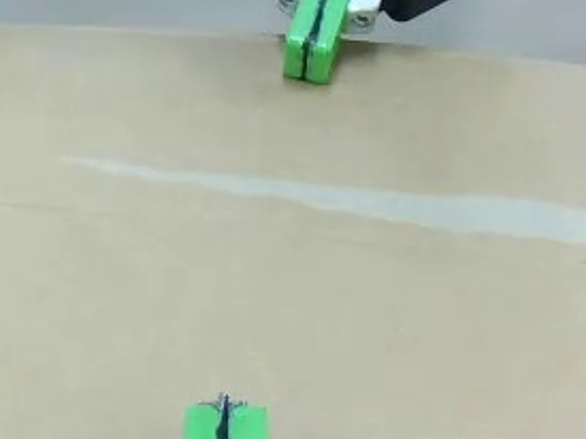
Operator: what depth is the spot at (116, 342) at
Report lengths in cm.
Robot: Approximately 18.4 centimeters.
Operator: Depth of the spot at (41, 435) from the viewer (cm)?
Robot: Approximately 16.2 centimeters.
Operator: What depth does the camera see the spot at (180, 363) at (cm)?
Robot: Approximately 18.1 centimeters.
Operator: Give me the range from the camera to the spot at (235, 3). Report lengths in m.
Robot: Approximately 0.559 meters.
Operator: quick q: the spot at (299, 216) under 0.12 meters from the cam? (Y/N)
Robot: N.
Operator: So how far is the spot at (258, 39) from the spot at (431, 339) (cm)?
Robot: Approximately 16.3 centimeters.
